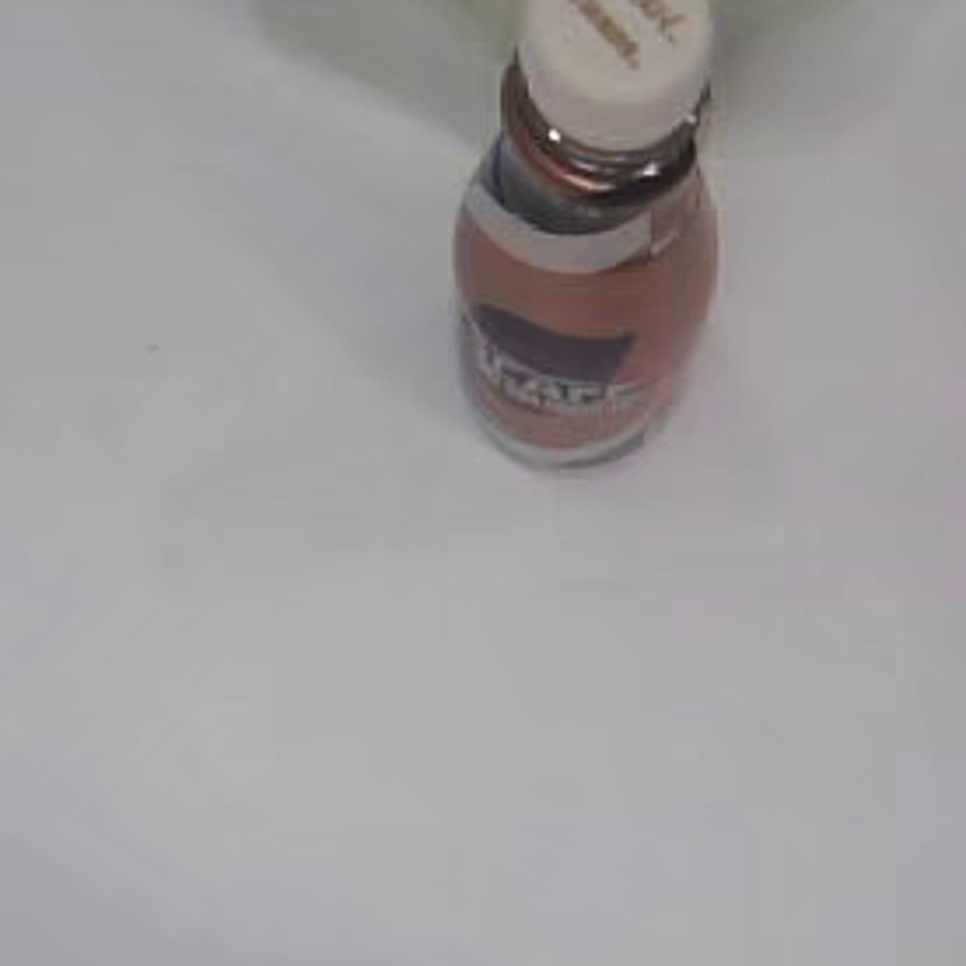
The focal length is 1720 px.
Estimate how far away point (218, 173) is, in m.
0.44
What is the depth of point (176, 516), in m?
0.43
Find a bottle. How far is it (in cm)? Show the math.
Pixel: (589, 225)
Opposite edges: (467, 197), (708, 197)
Apparent span = 708 − 467 = 241 px
Real span ≈ 4.9 cm
Distance = focal length × real span ÷ apparent span = 1720 × 4.9 ÷ 241 = 35.0 cm
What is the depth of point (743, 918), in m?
0.43
